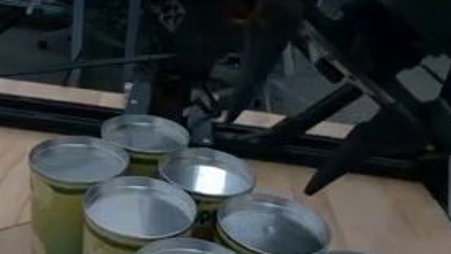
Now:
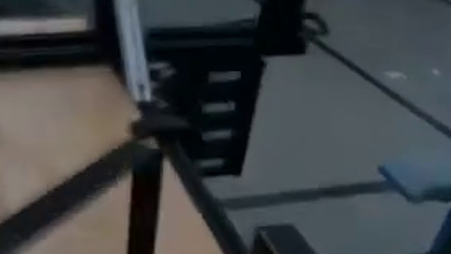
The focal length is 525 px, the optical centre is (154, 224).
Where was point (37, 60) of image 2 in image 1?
[361, 167]
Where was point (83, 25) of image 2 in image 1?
hidden
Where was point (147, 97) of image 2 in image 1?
out of view
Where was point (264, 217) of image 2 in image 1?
out of view
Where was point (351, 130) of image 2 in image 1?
out of view
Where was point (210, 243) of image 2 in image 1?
out of view
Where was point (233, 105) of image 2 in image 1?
out of view
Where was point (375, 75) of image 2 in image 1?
out of view
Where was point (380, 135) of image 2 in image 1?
out of view
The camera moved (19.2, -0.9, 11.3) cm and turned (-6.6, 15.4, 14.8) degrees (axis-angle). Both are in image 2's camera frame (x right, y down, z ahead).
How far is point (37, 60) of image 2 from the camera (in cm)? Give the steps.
Same point in image 1: (361, 167)
Lens distortion: small
Without the rotation = (361, 167) rotated by (6.6, -15.4, -14.8) degrees = (187, 79)
Shift in x = 187 − 37 = 150 px
Pixels from centre = 187 − 154 = 33 px
Depth = (focal length × move right − pixels from centre × move ahead) / shift = (525 × 19.2 − 33 × 11.3) / 150 = (10080 − 372.9) / 150 = 9707.1 / 150 = 64.7 cm
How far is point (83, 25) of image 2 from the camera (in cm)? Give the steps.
Same point in image 1: hidden, so can't triangulate
Estimated depth ≈ 73.2 cm
